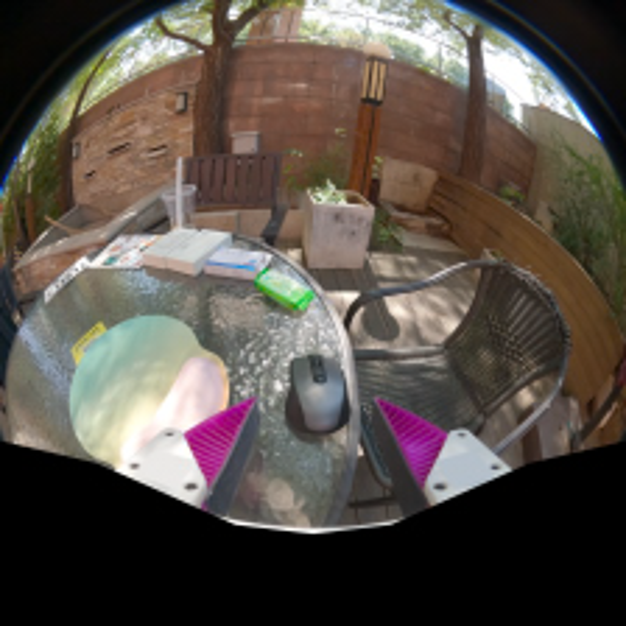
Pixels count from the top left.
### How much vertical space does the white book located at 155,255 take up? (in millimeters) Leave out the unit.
25

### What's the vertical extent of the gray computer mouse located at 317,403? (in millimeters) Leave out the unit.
30

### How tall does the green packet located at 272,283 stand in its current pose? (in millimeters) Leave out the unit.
18

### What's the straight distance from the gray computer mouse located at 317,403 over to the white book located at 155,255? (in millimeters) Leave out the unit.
401

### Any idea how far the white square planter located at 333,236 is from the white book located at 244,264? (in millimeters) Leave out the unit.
1326

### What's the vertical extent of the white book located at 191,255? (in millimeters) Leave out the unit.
25

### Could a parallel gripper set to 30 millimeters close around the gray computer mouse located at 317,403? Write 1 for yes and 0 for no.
0

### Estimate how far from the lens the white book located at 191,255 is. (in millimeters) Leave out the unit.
388

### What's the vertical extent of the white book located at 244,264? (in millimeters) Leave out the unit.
17

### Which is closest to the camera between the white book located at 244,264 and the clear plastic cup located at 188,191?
white book

